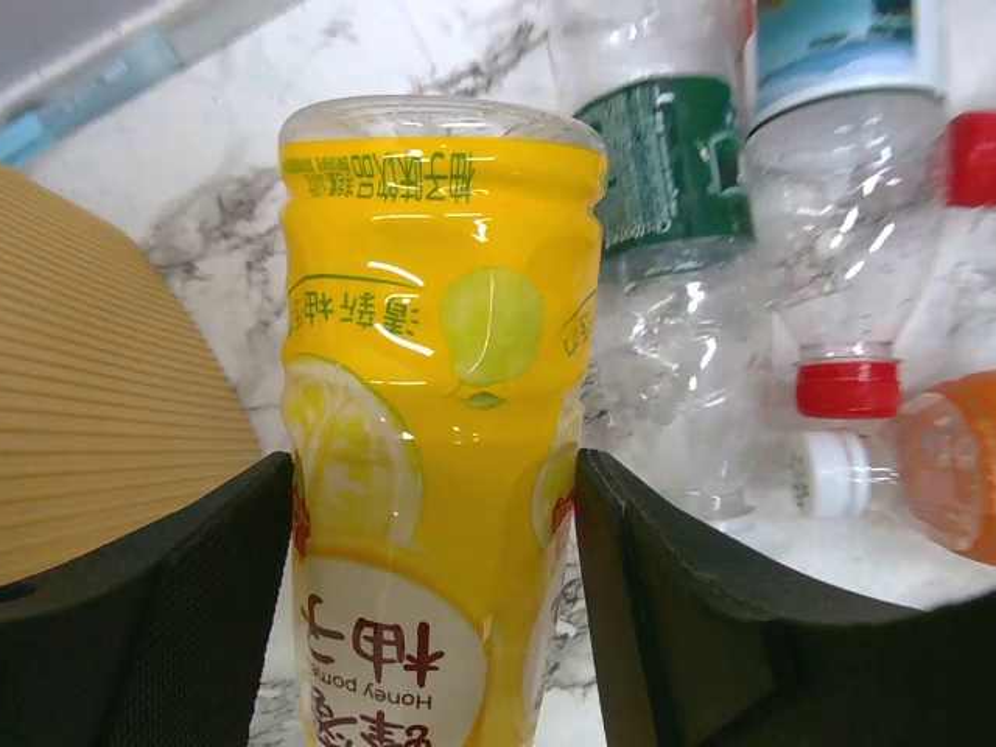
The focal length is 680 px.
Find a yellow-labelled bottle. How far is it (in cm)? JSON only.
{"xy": [444, 187], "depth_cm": 11.1}
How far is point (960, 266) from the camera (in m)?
0.26
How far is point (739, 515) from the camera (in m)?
0.26
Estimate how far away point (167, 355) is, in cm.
26.4
